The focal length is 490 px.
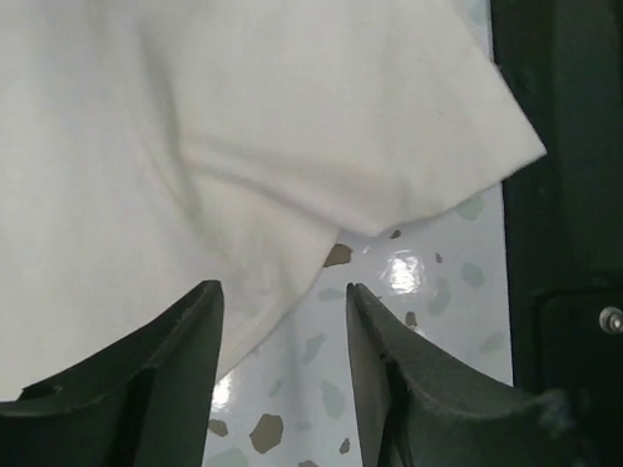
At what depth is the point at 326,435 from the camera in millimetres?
256

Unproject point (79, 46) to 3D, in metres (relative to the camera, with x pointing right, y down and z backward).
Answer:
(-0.117, -0.094, -0.240)

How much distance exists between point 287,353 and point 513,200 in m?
0.139

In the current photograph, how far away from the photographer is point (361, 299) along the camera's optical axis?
125mm

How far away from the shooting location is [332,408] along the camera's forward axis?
0.837 ft

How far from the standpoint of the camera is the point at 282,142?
0.246 meters

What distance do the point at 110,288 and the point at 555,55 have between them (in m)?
0.256

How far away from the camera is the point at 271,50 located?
0.243 m

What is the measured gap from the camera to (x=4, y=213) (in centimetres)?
24.3

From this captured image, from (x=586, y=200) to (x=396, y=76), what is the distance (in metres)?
0.116

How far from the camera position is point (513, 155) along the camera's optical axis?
24.7 centimetres

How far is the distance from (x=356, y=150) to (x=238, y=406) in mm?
144

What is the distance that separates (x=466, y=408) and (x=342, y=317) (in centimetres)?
19.2

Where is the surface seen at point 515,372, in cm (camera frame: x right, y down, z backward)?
(10.6, 7.2, -25.7)

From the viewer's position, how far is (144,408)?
0.076 metres

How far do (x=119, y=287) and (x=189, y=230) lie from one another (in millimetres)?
46

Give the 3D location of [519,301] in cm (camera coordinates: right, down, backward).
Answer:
(10.7, 3.5, -25.3)

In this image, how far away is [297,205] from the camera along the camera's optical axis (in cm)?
24.8
